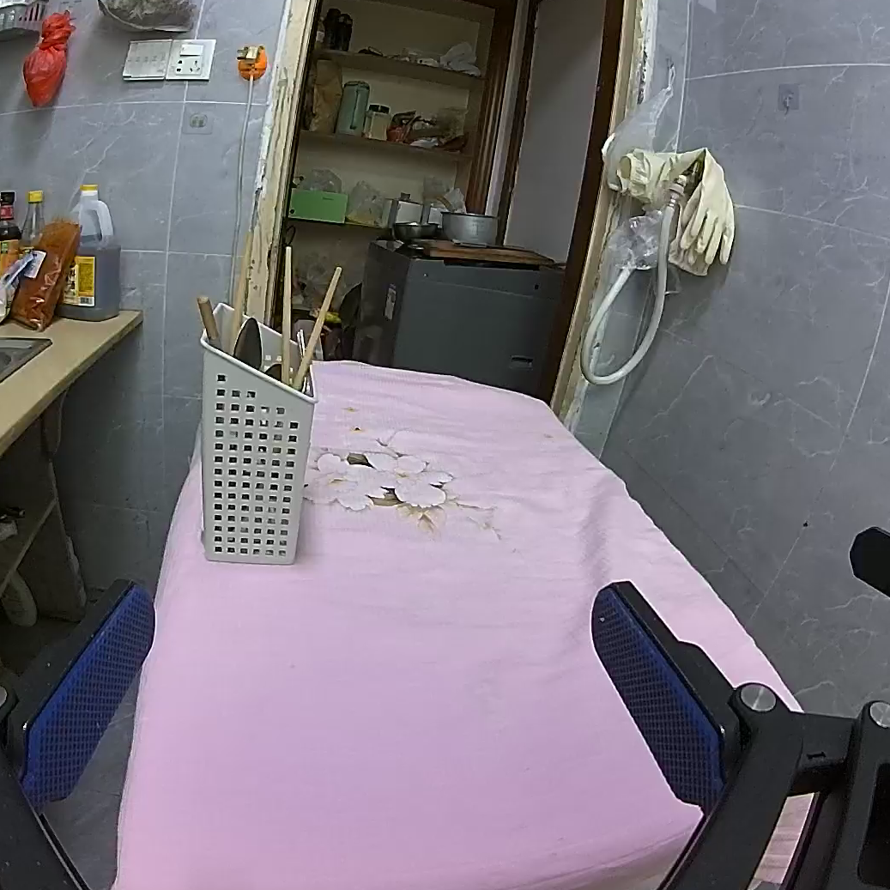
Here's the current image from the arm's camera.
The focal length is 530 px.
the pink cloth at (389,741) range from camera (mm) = 262
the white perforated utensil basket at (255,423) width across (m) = 0.072
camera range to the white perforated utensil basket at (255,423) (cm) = 33.4
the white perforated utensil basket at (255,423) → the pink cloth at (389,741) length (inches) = 8.3
